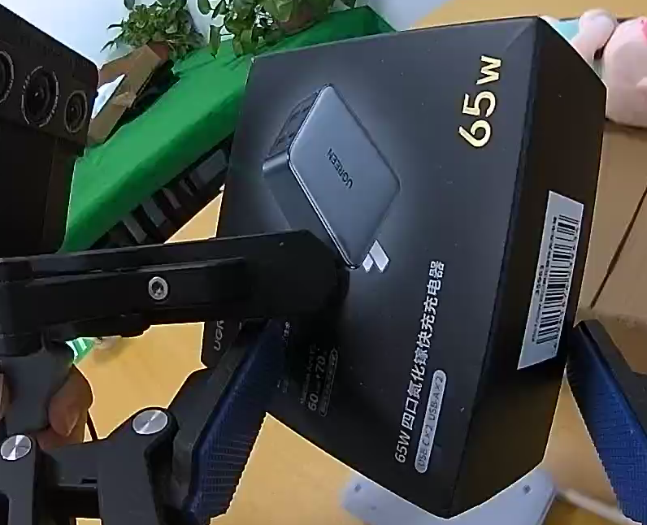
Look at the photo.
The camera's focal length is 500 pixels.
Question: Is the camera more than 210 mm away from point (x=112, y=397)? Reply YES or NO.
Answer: YES

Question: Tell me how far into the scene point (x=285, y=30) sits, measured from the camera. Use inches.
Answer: I'd say 52.1 in.

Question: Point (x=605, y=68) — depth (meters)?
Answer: I'd estimate 0.352 m.

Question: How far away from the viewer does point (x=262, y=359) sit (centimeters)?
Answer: 11.0 cm from the camera.

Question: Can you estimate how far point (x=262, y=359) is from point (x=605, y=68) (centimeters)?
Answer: Close to 39.4 cm.

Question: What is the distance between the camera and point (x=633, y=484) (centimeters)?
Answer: Somewhere near 7.1 cm.

